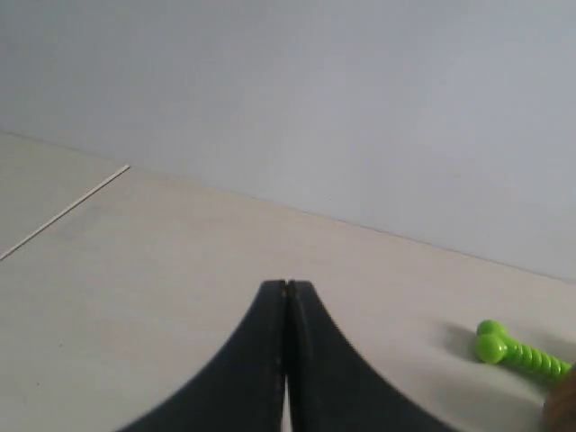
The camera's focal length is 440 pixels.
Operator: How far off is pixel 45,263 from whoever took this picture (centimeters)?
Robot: 50.1 cm
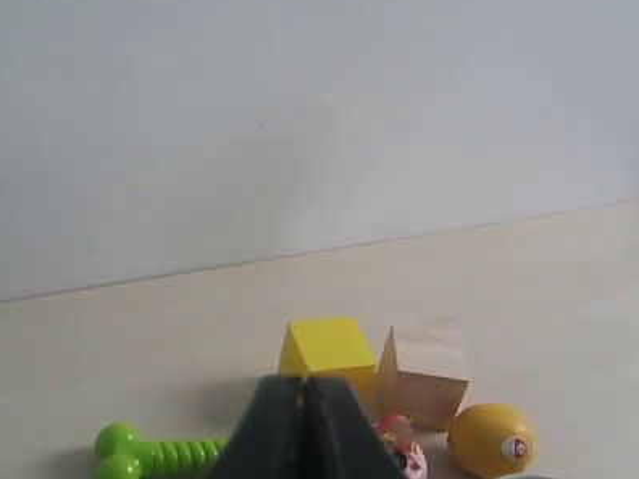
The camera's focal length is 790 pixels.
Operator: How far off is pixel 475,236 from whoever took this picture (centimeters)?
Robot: 94.3 cm
